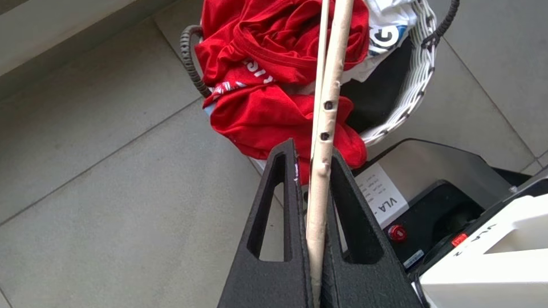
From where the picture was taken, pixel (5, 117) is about 83 cm away.
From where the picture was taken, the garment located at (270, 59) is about 50 cm away.
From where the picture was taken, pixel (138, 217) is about 84 cm away.
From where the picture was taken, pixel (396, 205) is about 64 cm away.
